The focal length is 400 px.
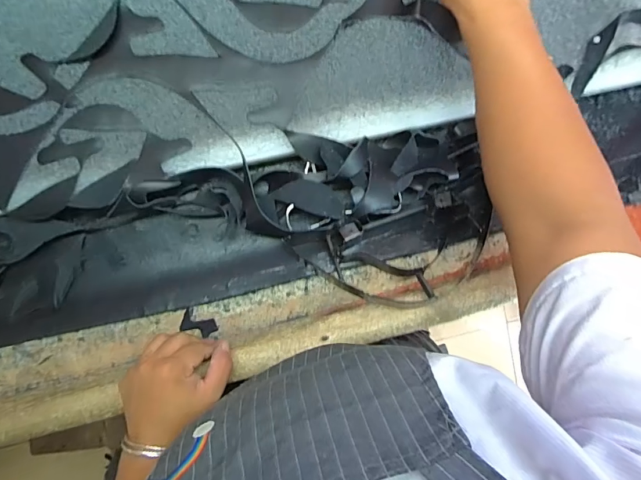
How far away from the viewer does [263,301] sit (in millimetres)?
469

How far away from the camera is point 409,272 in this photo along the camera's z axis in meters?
0.45

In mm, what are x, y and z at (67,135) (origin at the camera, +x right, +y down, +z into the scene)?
(-263, -108, 416)

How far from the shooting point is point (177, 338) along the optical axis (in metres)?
0.41

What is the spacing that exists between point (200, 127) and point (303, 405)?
306 mm

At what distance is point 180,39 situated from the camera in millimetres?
422

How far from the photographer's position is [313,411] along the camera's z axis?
0.860ft

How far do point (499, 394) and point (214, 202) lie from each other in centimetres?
34.1

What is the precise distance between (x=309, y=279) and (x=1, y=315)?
340 mm

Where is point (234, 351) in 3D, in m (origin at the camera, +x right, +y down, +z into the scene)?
(-0.094, 0.122, 0.438)

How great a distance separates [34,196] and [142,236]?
11.0 cm

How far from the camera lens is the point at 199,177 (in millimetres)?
446

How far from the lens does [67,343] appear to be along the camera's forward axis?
0.44 metres

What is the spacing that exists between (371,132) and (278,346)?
0.26 metres

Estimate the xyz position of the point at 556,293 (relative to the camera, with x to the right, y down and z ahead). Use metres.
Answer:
(0.166, 0.038, 0.282)

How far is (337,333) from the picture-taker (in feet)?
1.46

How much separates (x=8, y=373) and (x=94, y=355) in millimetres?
88

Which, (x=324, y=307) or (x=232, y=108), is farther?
(x=324, y=307)

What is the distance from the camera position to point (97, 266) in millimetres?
456
